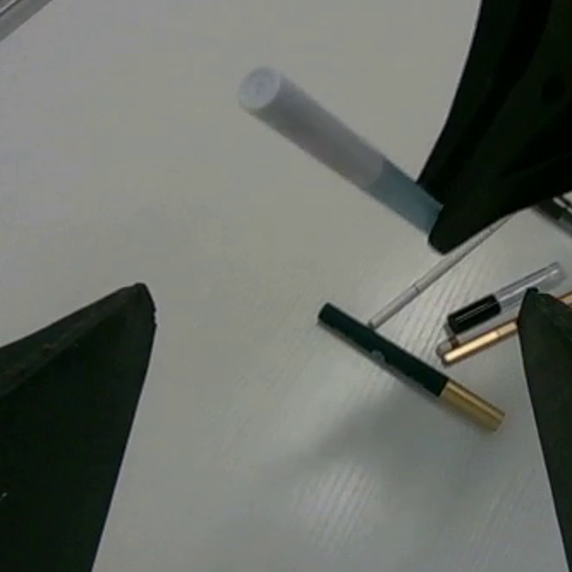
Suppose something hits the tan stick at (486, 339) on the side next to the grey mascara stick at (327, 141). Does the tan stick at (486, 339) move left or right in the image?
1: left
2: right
2: right
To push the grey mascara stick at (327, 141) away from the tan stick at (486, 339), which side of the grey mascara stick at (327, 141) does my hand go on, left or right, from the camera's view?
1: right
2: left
1: right
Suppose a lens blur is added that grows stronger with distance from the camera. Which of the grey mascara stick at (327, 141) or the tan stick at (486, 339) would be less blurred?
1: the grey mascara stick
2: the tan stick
1: the grey mascara stick
